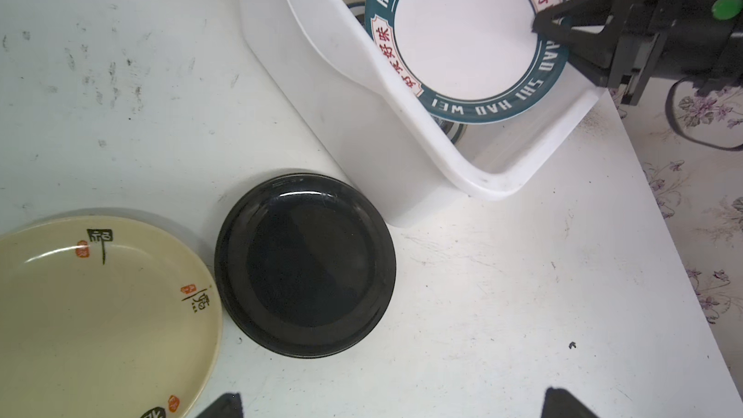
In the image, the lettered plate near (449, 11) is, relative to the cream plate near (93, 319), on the right.
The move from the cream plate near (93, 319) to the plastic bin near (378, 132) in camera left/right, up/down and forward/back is 187 mm right, 128 mm up and 42 mm forward.
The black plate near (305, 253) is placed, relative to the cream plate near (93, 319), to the right in this shot.
